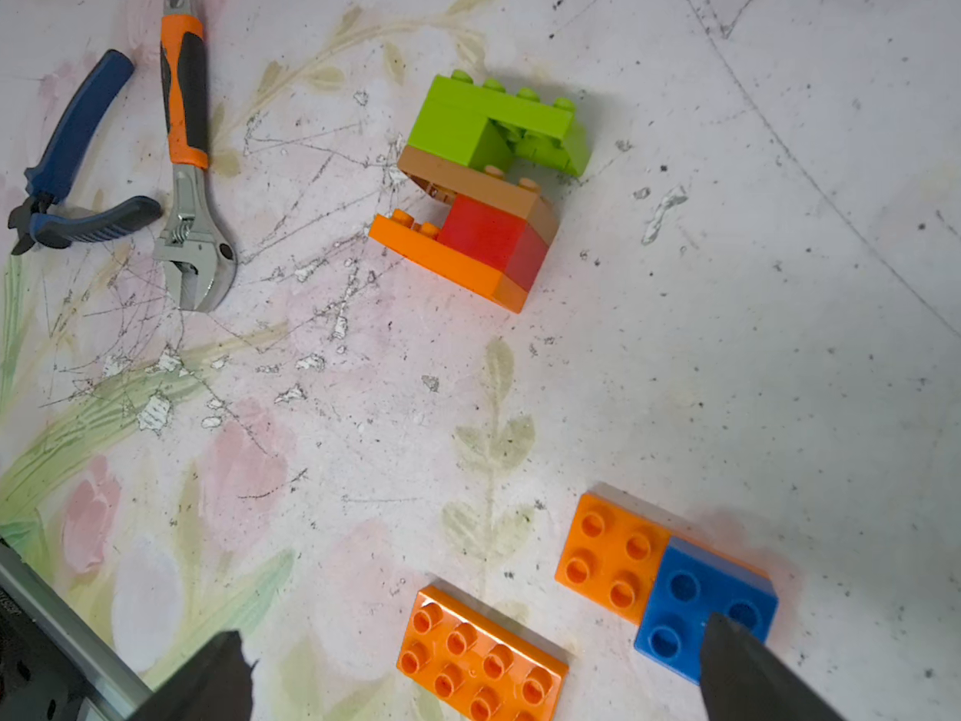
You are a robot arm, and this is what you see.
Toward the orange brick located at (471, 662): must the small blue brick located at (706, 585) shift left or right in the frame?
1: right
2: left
2
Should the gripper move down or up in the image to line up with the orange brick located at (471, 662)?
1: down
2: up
1
